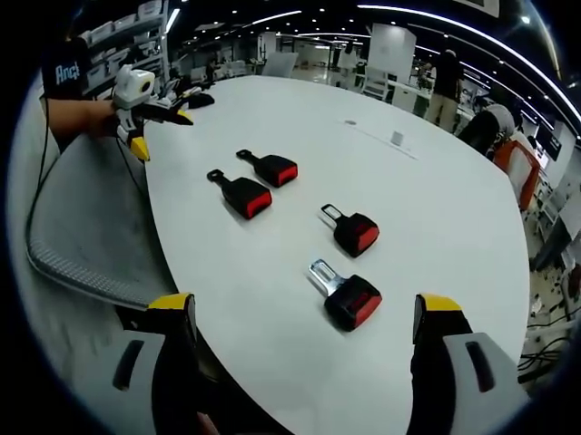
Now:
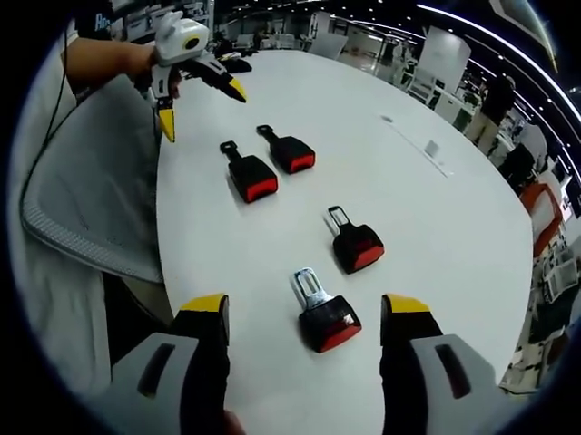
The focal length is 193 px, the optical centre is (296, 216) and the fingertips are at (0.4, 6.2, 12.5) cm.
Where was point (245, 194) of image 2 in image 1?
[245, 212]
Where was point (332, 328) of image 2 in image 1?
[356, 306]
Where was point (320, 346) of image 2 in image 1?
[349, 326]
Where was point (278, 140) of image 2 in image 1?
[259, 161]
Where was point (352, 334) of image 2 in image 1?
[375, 307]
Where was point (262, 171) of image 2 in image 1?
[255, 189]
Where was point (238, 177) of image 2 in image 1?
[234, 198]
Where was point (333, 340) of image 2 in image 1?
[360, 317]
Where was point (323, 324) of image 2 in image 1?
[347, 304]
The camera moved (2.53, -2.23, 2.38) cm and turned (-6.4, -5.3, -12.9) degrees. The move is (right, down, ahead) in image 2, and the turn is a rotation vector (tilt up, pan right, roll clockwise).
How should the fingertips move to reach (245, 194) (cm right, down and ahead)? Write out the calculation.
Same point in image 1: (245, 212)
Lens distortion: small
Corrected for the turn = (245, 212) rotated by (6.4, 5.3, 12.9) degrees = (268, 181)
Parallax in x = 268 - 245 = 23 px
Pixels from centre = 268 - 296 = -28 px
Depth = (focal length * move right - pixels from centre * move ahead) / parallax = (193 * 2.53 - (-28) * 2.38) / 23 = (488.29 - (-66.64)) / 23 = 554.93 / 23 = 24.1 cm
Right of the camera ~ -6.5 cm
Down from the camera ~ -2.9 cm
From the fingertips = (right, down, depth) - fingertips = (-6.5, -2.9, 24.1) - (0.4, 6.2, 12.5) = (-6.9, -9.1, 11.6) cm
Between the fingers? no
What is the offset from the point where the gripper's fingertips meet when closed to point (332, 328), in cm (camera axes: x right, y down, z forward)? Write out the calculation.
Same point in image 1: (356, 306)
Lens distortion: too large to triangulate
Depth ~ 15.2 cm
Right of the camera ~ 3.3 cm
Down from the camera ~ 10.2 cm
From the fingertips = (right, down, depth) - fingertips = (3.3, 10.2, 15.2) - (0.4, 6.2, 12.5) = (2.9, 4.0, 2.7) cm
Between the fingers? no
